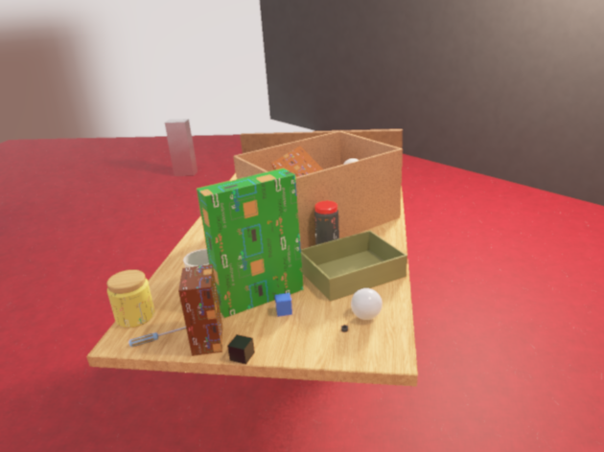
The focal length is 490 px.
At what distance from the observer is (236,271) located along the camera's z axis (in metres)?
1.061

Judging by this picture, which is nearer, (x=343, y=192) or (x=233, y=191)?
(x=233, y=191)

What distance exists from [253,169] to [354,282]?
45.5 centimetres

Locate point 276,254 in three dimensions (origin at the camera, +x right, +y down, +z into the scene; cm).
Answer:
(-5.8, 6.4, 109.8)

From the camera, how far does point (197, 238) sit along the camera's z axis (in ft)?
4.822

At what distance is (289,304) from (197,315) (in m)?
0.218

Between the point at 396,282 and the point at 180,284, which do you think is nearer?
the point at 180,284

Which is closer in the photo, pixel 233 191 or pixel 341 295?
pixel 233 191

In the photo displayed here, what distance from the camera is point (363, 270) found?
1.133 m

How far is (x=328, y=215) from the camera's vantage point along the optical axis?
4.170 ft

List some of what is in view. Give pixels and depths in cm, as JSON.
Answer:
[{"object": "cube", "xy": [241, 349], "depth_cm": 93.1}, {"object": "bin", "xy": [350, 259], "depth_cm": 128.9}, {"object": "jar", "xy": [326, 222], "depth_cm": 127.8}]

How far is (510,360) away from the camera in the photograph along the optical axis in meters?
2.047

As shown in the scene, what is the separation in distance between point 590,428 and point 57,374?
2.143 m

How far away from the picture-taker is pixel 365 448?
1.690 m

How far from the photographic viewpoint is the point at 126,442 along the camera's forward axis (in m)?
1.774

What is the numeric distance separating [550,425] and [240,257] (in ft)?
4.550

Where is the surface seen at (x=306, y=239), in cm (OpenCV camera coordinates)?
(1.1, 3.9, 133.6)

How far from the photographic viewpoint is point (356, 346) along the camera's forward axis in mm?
975
